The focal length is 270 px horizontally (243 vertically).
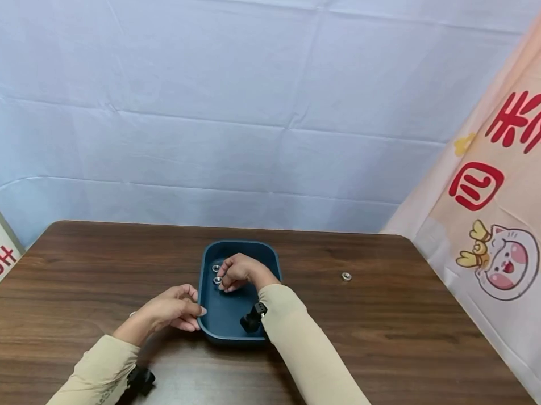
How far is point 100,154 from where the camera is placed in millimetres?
570

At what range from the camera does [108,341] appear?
0.361m

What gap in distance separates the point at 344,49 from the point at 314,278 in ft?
1.699

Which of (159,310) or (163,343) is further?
(163,343)

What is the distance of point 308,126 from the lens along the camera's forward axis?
57.0cm

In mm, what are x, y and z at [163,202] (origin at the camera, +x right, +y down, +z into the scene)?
(-283, 1, 686)

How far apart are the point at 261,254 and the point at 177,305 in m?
0.247

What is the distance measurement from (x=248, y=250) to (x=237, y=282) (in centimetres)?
9.3

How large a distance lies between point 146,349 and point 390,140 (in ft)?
2.168

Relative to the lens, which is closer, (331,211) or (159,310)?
(159,310)

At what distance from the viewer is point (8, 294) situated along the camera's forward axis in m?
0.498

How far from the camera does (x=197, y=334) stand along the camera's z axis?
502mm

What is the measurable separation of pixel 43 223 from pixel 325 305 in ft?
2.469

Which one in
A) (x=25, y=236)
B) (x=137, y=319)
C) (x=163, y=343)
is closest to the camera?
(x=137, y=319)

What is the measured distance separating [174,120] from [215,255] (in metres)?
0.338

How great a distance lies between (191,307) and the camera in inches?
17.64

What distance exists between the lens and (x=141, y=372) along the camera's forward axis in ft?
1.355

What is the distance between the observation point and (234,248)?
62.6 cm

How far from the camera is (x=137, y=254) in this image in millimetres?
647

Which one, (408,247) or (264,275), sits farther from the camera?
(408,247)

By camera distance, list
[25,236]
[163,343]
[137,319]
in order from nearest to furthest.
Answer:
[137,319], [163,343], [25,236]

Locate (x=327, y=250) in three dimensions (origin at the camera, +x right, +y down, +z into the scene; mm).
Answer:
(149, 142, 755)

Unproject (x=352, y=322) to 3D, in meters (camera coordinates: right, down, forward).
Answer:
(0.161, 0.268, 0.575)
